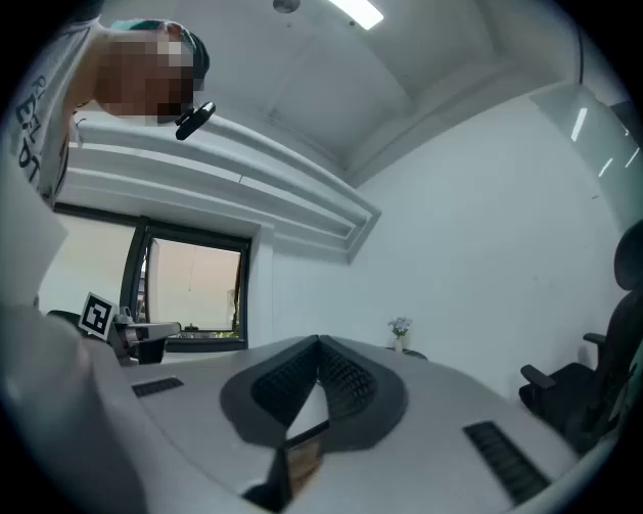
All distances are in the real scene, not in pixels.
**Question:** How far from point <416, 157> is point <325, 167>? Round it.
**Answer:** 121 centimeters

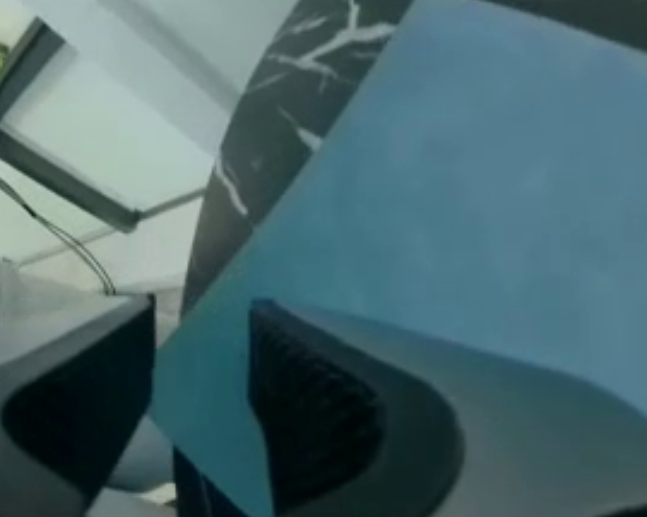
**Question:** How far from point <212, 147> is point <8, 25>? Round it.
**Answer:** 94 centimeters

